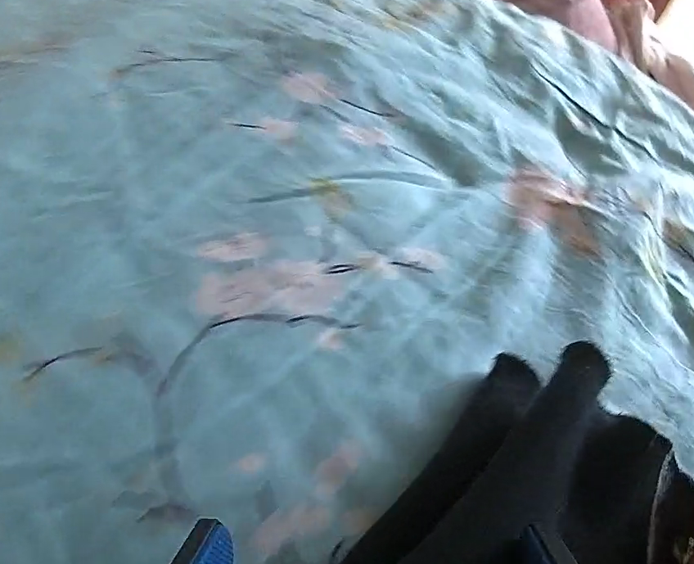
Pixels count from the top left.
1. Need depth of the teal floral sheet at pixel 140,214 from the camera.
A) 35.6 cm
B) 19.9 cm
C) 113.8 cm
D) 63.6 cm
B) 19.9 cm
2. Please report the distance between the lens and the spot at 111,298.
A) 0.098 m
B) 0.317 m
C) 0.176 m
C) 0.176 m
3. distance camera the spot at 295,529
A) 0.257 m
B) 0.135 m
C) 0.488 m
B) 0.135 m
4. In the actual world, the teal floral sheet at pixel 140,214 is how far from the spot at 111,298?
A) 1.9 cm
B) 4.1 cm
B) 4.1 cm
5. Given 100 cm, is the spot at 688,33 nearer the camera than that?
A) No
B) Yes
A) No
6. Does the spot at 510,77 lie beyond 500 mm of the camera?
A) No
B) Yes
A) No
